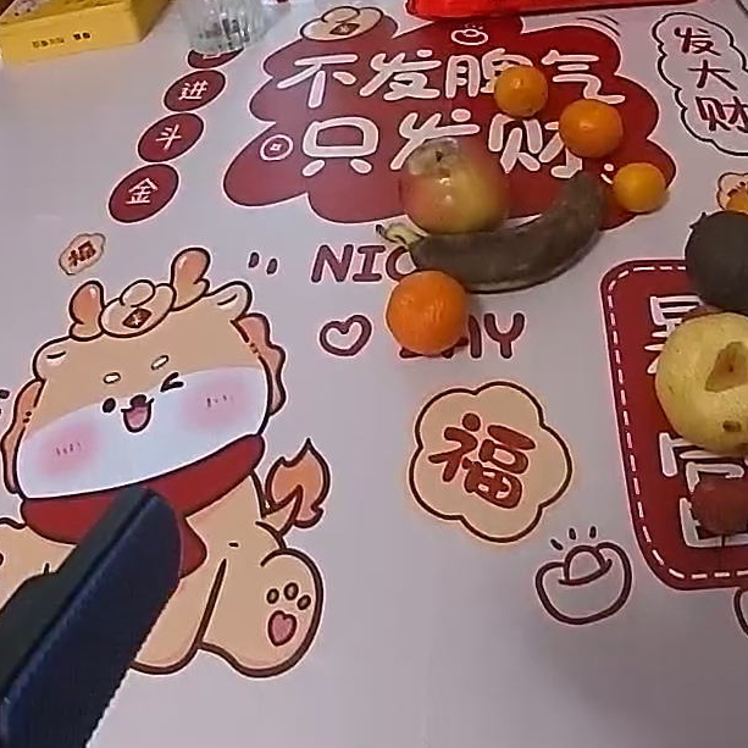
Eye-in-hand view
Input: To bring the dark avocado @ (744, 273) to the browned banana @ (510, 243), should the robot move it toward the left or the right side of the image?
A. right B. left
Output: B. left
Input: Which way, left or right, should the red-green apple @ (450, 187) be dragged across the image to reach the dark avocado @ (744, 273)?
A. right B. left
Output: A. right
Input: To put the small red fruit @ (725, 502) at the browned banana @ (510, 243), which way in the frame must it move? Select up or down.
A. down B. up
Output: B. up
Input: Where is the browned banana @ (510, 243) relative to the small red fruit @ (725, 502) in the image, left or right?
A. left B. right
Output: A. left
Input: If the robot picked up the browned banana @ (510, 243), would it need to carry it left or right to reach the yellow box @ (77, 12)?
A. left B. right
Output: A. left
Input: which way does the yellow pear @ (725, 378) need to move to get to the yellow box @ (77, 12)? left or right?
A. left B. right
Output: A. left
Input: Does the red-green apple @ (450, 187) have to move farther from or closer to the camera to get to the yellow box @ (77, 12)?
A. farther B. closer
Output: A. farther
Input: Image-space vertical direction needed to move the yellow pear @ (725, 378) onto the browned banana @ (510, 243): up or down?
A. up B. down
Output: A. up
